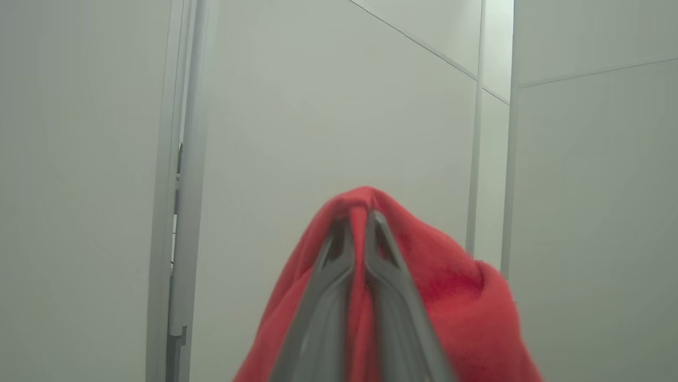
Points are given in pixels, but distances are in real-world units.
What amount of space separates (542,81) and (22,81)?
1.033 meters

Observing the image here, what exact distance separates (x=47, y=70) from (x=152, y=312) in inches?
15.01

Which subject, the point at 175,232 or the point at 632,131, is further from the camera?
the point at 632,131

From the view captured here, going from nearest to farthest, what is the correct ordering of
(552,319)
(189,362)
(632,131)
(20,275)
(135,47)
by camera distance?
(20,275) < (135,47) < (189,362) < (632,131) < (552,319)

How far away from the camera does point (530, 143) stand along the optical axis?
2.644ft

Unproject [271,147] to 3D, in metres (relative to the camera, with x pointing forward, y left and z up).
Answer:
(0.653, 0.138, 0.087)

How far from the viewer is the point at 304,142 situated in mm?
704

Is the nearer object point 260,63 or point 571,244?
point 260,63

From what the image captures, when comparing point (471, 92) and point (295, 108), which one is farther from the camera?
point (471, 92)

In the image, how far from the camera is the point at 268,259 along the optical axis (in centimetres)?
65.8

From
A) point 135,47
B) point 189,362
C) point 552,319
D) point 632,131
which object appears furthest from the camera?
point 552,319

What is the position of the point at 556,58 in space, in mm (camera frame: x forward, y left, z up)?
(775, -565, 346)

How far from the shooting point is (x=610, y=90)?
2.273 feet

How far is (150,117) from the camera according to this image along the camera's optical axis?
0.517 m

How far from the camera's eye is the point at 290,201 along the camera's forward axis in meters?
0.687

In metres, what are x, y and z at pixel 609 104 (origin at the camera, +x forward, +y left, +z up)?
(0.692, -0.641, 0.206)

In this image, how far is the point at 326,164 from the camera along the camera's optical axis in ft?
2.448

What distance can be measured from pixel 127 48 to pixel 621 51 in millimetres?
1011

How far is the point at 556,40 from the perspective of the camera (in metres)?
0.777

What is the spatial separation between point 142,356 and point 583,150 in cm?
100.6

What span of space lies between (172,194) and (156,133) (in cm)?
10.0

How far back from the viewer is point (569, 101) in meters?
0.750

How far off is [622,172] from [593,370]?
467mm
